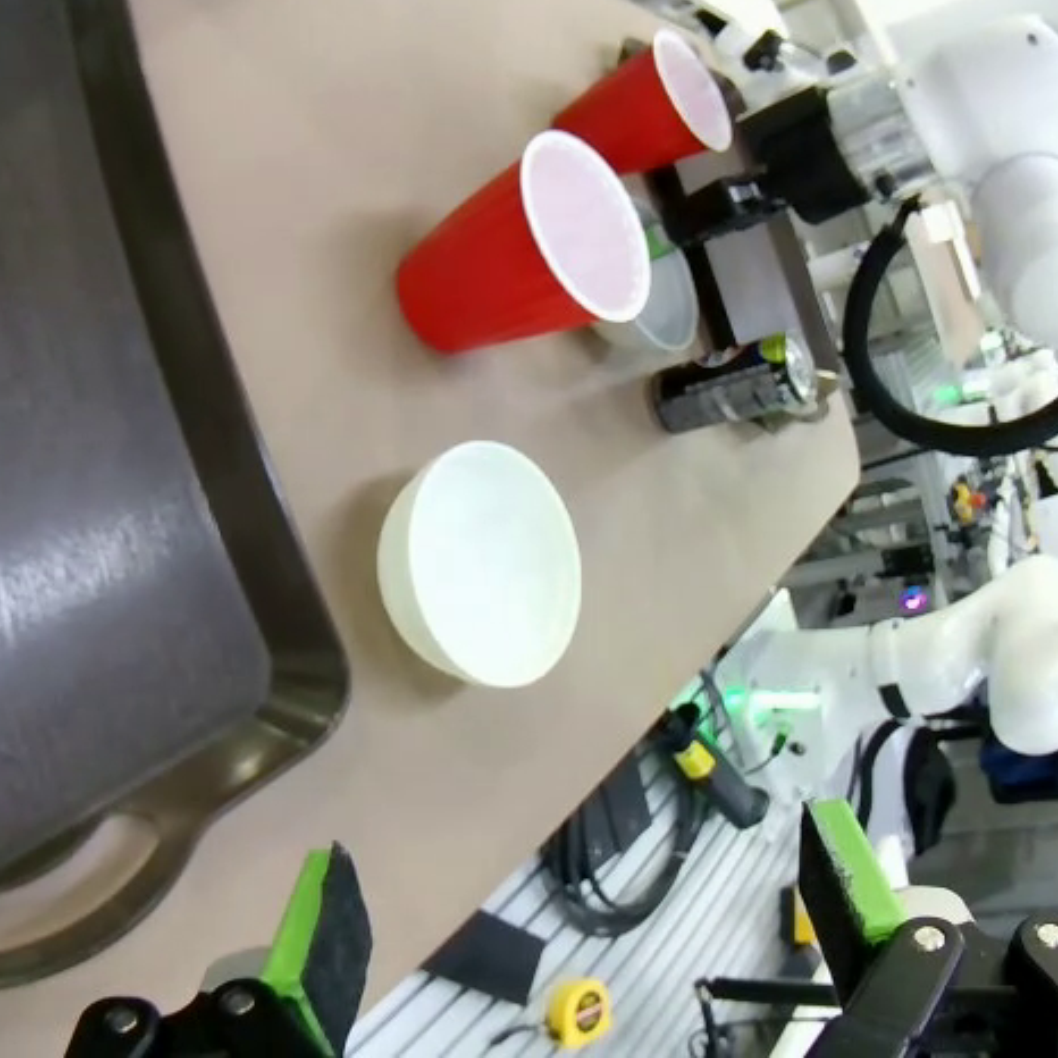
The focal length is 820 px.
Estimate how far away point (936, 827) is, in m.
2.37
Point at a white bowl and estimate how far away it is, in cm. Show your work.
Location: (477, 546)
Edge pixels: (479, 441), (479, 682)
Apparent size = 682 - 441 = 241 px
Real size ~ 10.8 cm
Depth = focal length * real size / apparent size = 820 * 10.8 / 241 = 36.7 cm
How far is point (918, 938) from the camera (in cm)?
8.4
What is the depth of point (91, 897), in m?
0.23
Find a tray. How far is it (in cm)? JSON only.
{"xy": [78, 627], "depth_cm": 25.7}
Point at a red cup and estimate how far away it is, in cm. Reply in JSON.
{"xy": [541, 250], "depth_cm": 34.0}
